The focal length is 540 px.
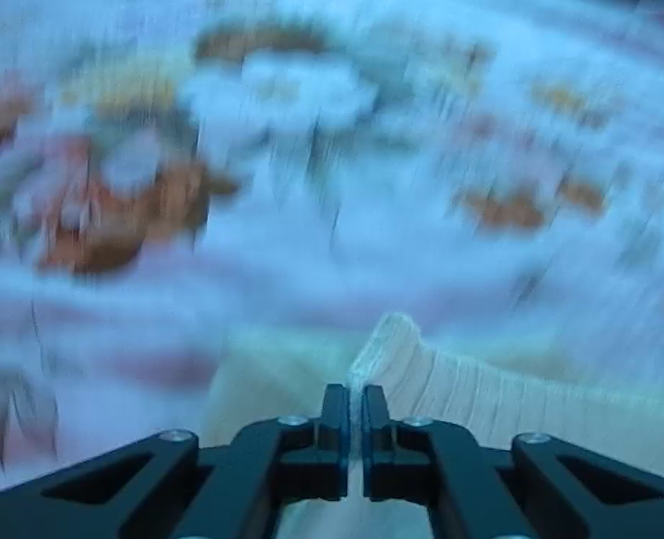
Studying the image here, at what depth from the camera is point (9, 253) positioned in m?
0.233

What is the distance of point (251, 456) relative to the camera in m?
0.088

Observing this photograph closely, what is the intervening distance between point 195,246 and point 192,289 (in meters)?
0.028

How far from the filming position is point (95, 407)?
0.184 metres

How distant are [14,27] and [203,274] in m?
0.435

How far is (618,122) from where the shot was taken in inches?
16.31

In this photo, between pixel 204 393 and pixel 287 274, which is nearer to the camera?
pixel 204 393

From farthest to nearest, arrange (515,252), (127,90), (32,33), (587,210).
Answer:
(32,33)
(127,90)
(587,210)
(515,252)

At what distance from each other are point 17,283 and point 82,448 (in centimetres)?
9.4

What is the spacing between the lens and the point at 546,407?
186 mm

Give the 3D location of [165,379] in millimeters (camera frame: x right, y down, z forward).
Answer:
(-64, 42, 196)

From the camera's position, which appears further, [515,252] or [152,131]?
[152,131]

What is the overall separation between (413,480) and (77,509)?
61 mm

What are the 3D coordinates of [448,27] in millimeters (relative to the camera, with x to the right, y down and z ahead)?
(123, -261, 529)

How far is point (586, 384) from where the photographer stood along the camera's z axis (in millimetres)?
209

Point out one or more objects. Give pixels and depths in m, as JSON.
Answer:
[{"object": "small cream knit sweater", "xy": [514, 400], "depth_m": 0.186}]

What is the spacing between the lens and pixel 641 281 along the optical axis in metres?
0.264

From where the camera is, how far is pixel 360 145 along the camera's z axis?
1.054 feet
